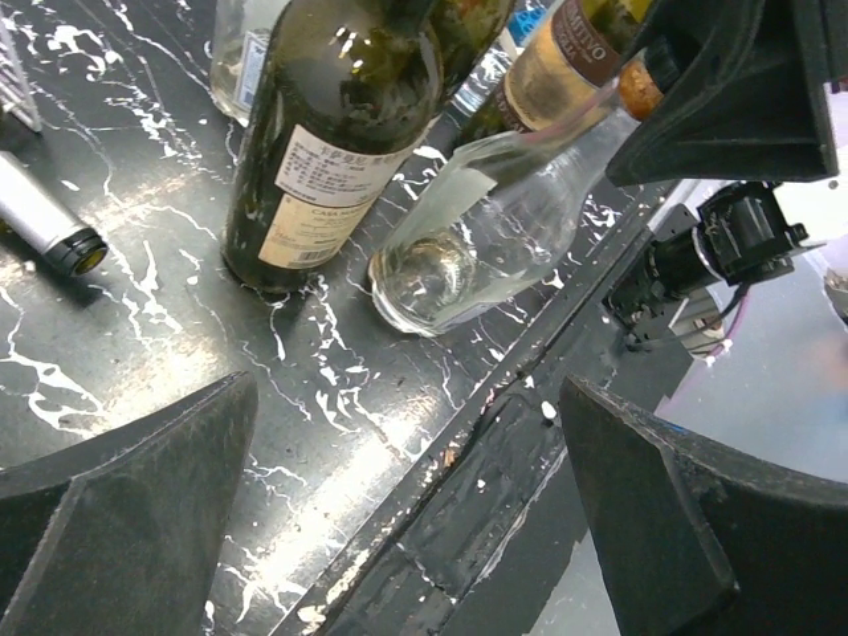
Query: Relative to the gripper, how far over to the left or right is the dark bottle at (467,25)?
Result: Right by 2.7 centimeters
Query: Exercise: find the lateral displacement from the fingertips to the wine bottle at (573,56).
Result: Right by 10.7 centimeters
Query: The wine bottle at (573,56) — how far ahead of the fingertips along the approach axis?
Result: 27.4 centimeters
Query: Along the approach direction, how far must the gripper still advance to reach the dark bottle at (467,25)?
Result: 19.3 centimeters
